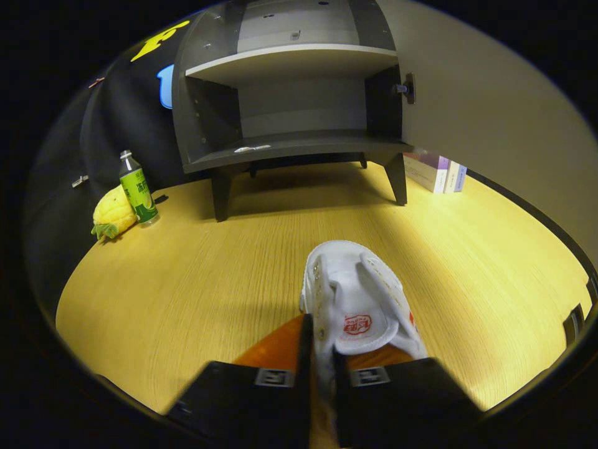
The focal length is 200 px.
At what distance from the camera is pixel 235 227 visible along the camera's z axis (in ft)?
1.202

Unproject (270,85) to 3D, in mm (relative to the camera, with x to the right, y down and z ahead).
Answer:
(-104, -479, 456)

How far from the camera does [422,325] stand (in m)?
0.147

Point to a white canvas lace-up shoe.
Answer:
[355, 299]

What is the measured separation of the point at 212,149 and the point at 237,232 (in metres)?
0.226

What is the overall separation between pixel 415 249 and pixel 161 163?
92.0 cm

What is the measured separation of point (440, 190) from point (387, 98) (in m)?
0.295

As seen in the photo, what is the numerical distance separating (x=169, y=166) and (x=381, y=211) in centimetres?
81.0

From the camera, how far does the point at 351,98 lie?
47.5 cm

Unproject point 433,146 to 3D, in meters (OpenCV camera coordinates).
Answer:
(0.198, -0.139, 0.231)

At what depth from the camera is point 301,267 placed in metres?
0.253

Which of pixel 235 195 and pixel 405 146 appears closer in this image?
pixel 405 146

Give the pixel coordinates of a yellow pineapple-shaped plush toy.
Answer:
(113,215)

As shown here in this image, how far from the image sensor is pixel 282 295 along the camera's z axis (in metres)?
0.214

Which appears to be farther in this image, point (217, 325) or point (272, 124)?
point (272, 124)

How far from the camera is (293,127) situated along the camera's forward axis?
1.797ft

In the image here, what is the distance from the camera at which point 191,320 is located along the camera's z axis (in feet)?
0.601

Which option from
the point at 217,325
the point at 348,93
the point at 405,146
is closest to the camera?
the point at 217,325

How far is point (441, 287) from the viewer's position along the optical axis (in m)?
0.182
